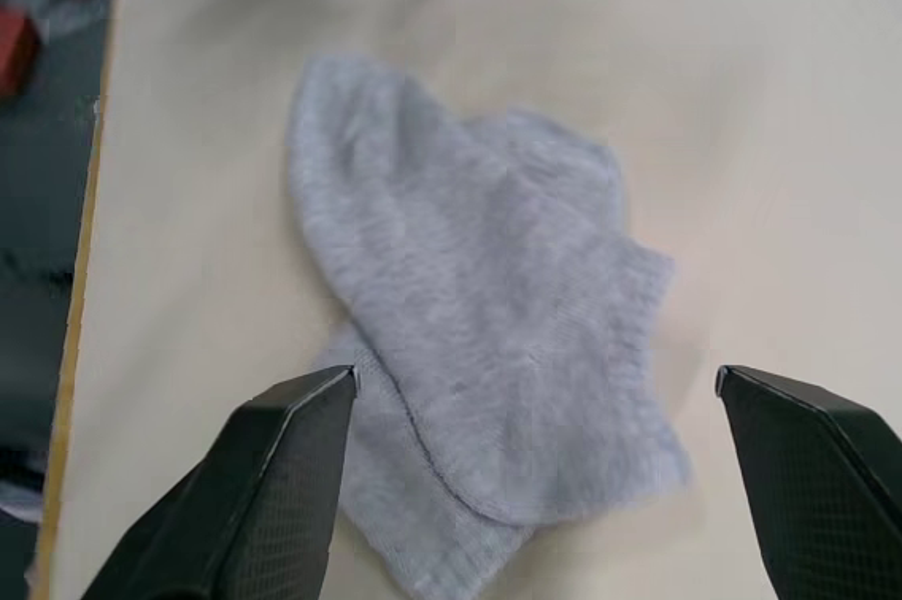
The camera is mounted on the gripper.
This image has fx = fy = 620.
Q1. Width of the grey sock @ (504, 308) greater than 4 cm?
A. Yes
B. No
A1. A

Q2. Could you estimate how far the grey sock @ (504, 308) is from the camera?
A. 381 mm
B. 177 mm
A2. B

